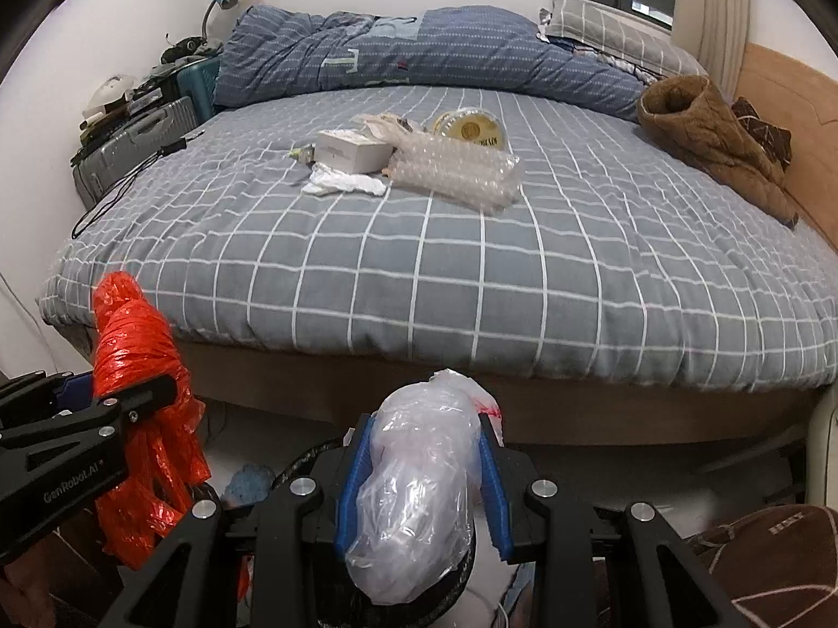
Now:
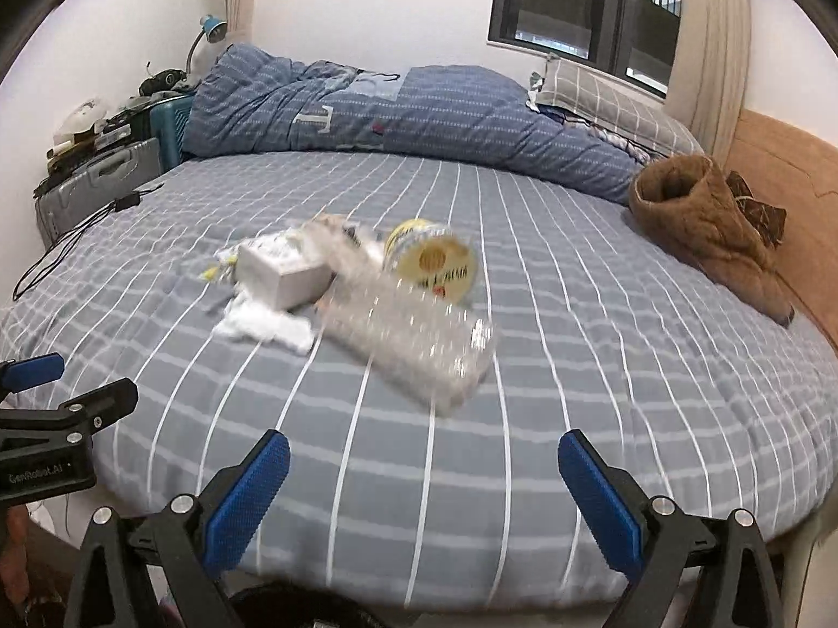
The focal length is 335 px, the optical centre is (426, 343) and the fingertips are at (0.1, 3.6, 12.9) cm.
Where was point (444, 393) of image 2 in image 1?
[489, 204]
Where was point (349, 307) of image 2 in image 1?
[412, 161]
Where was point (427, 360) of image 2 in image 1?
[474, 185]
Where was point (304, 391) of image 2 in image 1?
[384, 211]
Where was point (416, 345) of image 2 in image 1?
[465, 177]
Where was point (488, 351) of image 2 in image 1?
[517, 179]
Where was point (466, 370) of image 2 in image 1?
[503, 190]
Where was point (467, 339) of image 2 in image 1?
[501, 165]
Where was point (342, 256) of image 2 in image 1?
[401, 135]
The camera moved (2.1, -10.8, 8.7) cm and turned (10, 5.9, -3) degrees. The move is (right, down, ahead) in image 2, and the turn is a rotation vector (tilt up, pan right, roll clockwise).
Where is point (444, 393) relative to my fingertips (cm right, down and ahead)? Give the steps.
Same point in image 1: (489, 204)
Lens distortion: too large to triangulate
Depth ≈ 22.2 cm
Right of the camera = (x - centre x) · depth / focal length = (444 - 426) · 22.2 / 335 = 1.2 cm
Down from the camera = (y - centre y) · depth / focal length = (393 - 343) · 22.2 / 335 = 3.3 cm
From the fingertips = (right, down, depth) - fingertips = (1.2, 3.3, 22.2) - (0.1, 3.6, 12.9) = (1.1, -0.3, 9.3) cm
Between the fingers? no
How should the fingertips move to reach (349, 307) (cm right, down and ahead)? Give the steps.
Same point in image 1: (412, 161)
Lens distortion: too large to triangulate
Depth ≈ 24.8 cm
Right of the camera = (x - centre x) · depth / focal length = (349 - 426) · 24.8 / 335 = -5.7 cm
Down from the camera = (y - centre y) · depth / focal length = (307 - 343) · 24.8 / 335 = -2.7 cm
From the fingertips = (right, down, depth) - fingertips = (-5.7, -2.7, 24.8) - (0.1, 3.6, 12.9) = (-5.8, -6.3, 11.9) cm
Between the fingers? no
